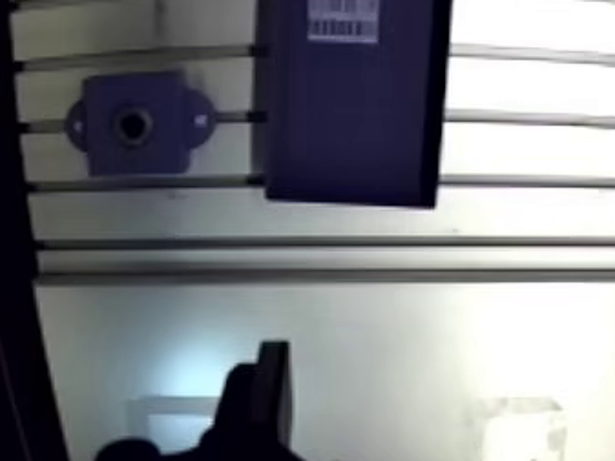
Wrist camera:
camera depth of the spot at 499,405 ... 58 centimeters
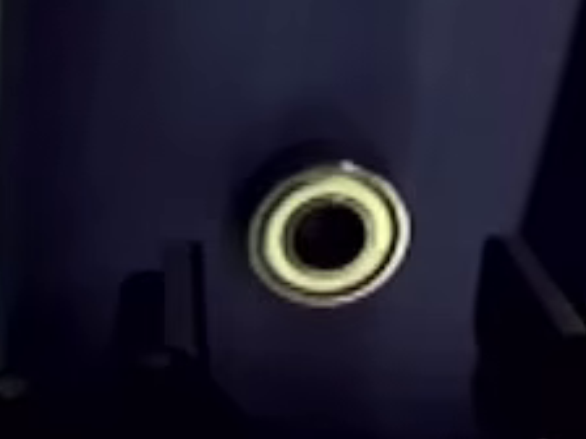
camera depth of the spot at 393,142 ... 21 centimeters
